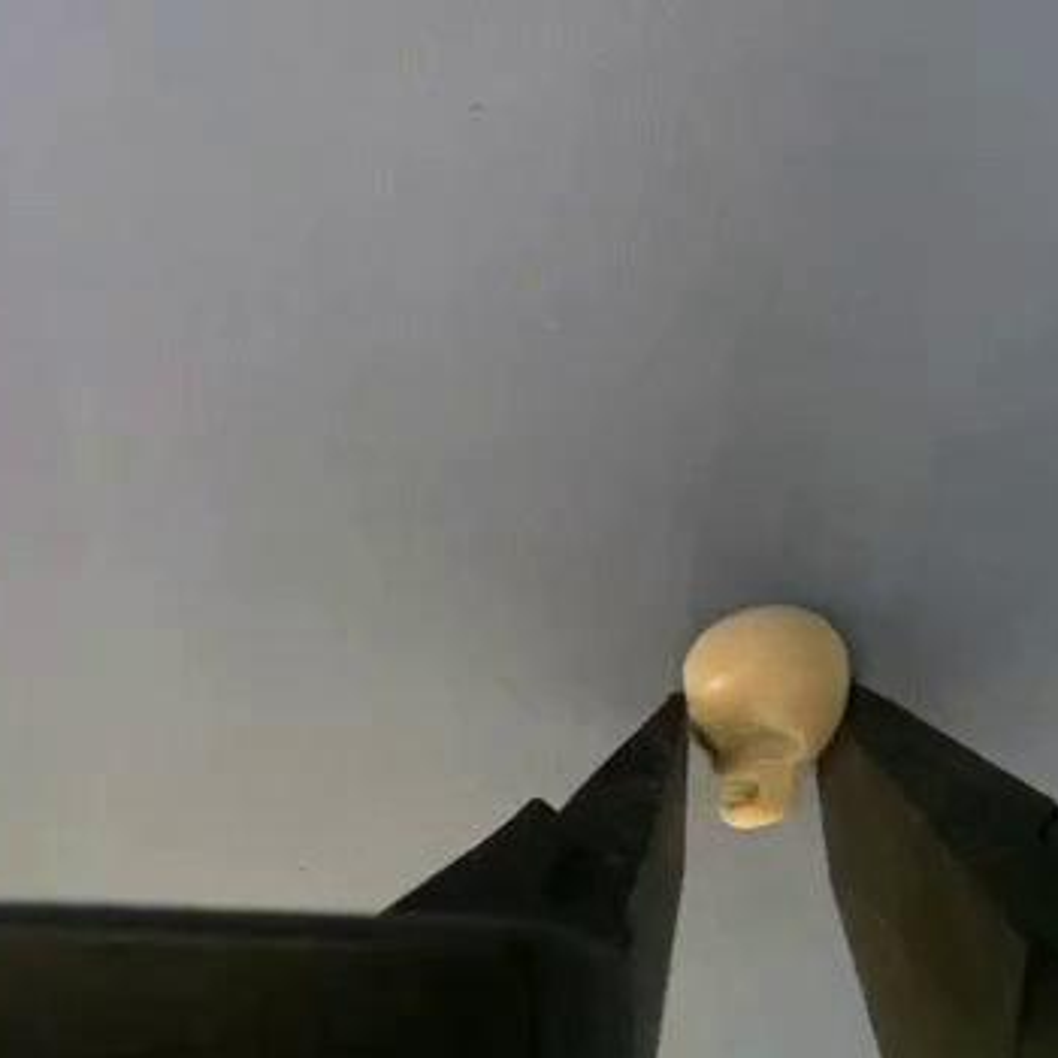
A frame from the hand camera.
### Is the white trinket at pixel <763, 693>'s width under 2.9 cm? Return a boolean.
True

